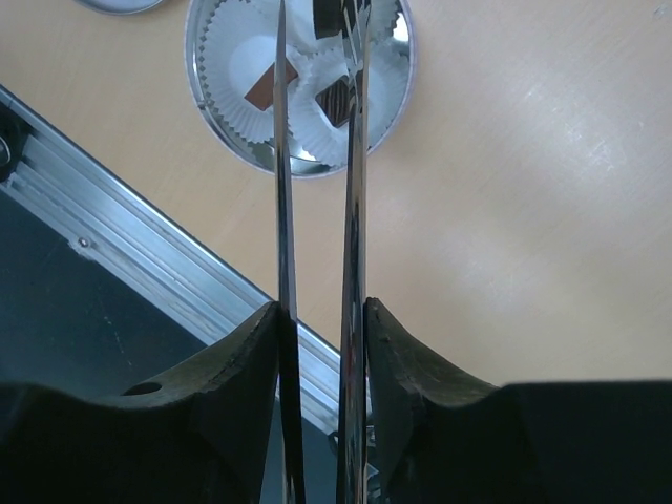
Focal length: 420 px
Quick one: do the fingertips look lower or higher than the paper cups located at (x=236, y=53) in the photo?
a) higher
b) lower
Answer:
b
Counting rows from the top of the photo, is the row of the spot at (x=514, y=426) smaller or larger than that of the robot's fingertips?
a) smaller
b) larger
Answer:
b
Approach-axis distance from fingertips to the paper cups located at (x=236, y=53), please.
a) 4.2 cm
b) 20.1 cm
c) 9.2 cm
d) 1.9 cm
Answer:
b
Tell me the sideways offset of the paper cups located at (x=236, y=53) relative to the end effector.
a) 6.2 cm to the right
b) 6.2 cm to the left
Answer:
b
